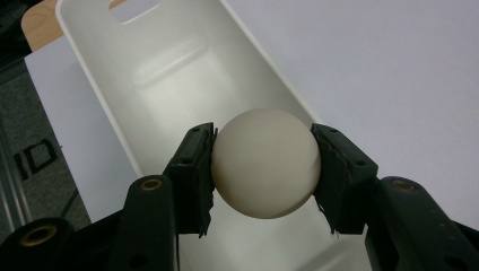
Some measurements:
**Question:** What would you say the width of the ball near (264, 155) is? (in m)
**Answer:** About 0.040 m across.

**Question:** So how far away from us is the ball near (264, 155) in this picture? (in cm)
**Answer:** 8.5 cm, roughly.

